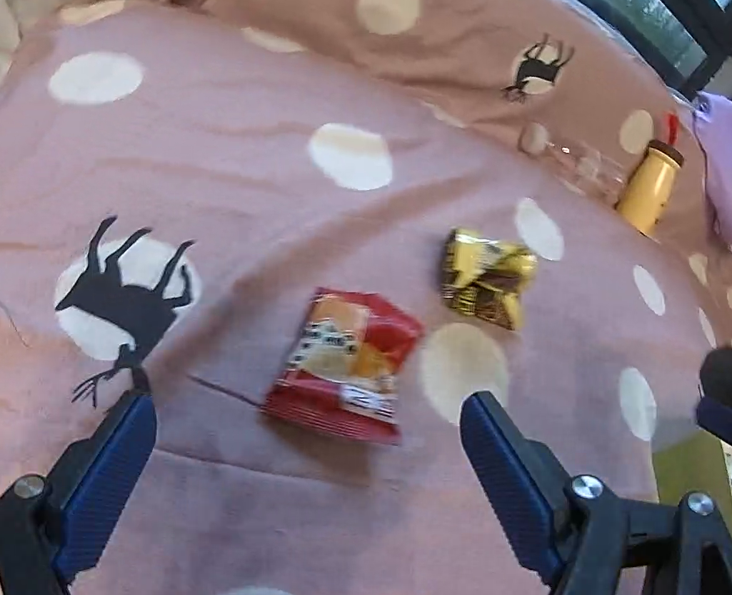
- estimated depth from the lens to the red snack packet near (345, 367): 0.201 m.
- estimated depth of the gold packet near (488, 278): 0.259 m.
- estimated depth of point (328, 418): 0.187 m.
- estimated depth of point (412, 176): 0.324 m.
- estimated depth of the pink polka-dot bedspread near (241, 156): 0.254 m.
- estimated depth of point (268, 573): 0.147 m.
